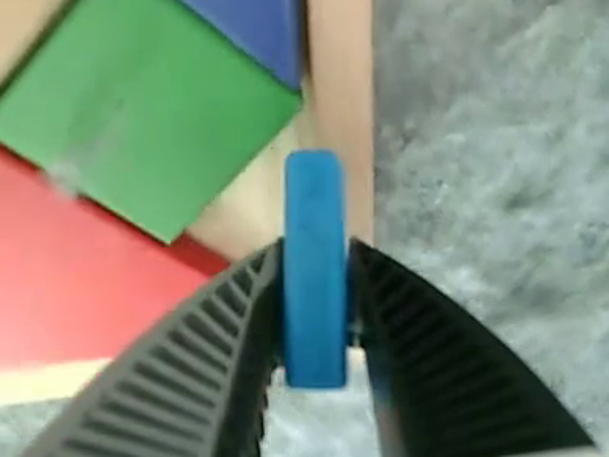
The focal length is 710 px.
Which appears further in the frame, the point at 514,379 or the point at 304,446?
the point at 304,446

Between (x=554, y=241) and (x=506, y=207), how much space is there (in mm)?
16

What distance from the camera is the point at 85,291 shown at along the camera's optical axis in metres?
0.125

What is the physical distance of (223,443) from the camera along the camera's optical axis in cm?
8.6

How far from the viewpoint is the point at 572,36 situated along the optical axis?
11.1cm

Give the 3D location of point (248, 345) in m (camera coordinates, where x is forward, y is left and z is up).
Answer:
(0.101, 0.008, -0.016)

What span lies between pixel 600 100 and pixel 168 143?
7.4 centimetres

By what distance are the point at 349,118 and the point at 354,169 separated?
0.010 metres

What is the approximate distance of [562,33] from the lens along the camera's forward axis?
0.111 metres

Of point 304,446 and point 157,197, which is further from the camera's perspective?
point 304,446

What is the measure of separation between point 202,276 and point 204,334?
1.04 inches

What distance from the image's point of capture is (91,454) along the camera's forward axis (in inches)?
3.33

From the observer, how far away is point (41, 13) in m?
0.095

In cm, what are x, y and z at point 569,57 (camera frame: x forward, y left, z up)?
(11.4, -4.4, 2.8)

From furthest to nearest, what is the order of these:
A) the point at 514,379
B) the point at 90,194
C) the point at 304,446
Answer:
the point at 304,446, the point at 90,194, the point at 514,379

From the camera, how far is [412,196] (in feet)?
0.424

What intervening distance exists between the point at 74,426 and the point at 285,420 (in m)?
0.091

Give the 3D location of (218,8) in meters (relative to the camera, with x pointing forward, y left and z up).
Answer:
(0.097, 0.012, 0.030)

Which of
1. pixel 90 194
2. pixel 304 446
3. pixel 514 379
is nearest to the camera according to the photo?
pixel 514 379

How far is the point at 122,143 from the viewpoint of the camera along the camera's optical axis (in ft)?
0.354

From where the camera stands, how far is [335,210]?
10.7cm

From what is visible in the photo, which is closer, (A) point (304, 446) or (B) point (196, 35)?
(B) point (196, 35)

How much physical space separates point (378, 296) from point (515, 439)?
0.106ft
